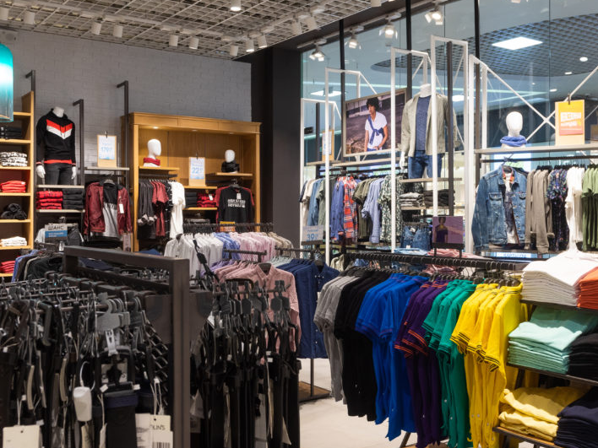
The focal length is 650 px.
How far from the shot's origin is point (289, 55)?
9.08 meters

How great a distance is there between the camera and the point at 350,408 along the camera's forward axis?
3418mm

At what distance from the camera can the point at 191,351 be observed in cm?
187

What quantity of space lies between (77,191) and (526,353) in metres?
6.12

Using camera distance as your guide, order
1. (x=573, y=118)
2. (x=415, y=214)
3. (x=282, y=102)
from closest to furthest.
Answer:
(x=573, y=118)
(x=415, y=214)
(x=282, y=102)

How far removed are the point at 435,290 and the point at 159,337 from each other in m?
1.72

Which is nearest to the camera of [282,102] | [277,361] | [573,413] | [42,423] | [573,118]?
[42,423]

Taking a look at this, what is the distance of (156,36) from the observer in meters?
8.13

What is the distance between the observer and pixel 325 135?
7.02 meters

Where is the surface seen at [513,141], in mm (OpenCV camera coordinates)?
(1901, -736, 5851)

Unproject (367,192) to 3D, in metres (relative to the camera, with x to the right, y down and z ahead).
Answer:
(0.71, -0.33, 6.82)

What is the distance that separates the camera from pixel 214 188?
8.71 meters

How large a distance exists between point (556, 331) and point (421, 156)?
3.85 meters

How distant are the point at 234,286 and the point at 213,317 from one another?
20 cm

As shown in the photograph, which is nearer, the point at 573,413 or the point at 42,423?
the point at 42,423

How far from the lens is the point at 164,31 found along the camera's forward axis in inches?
313

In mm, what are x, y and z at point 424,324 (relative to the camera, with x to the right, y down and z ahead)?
(573, 460, 3012)

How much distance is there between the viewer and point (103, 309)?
1.79 meters

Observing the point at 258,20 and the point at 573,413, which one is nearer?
the point at 573,413

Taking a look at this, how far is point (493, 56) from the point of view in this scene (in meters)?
7.02

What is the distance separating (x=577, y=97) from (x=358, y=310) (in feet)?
14.1

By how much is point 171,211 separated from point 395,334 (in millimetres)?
5268
